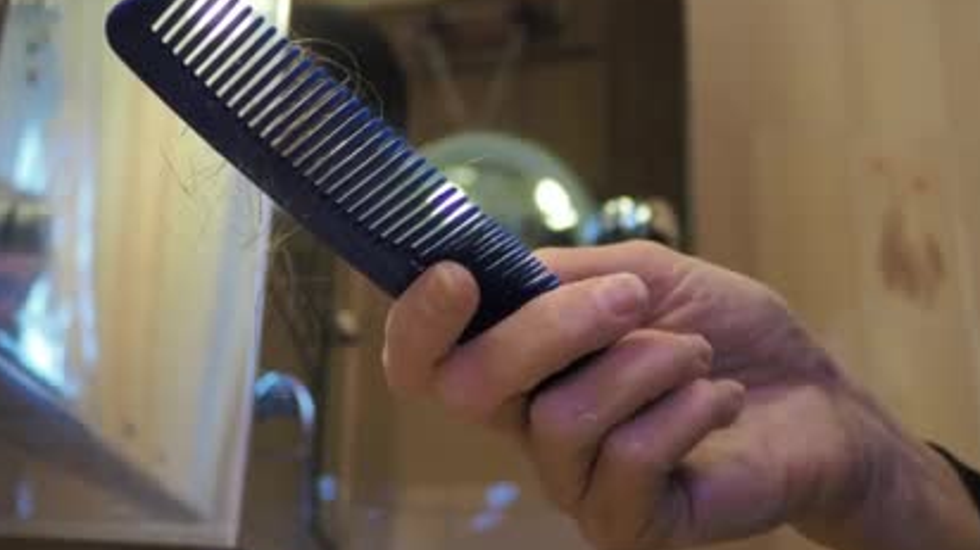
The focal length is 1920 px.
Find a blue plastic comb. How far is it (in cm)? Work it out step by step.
Position in the image: (312, 144)
Edge pixels: (122, 1), (517, 305)
Apparent size = √((517 - 122)² + (305 - 1)²) = 498 px
True size ≈ 10.6 cm
Distance from the camera = focal length · true size / apparent size = 1920 · 10.6 / 498 = 40.9 cm
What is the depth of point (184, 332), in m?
0.740
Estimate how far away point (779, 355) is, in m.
0.594
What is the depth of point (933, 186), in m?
0.842
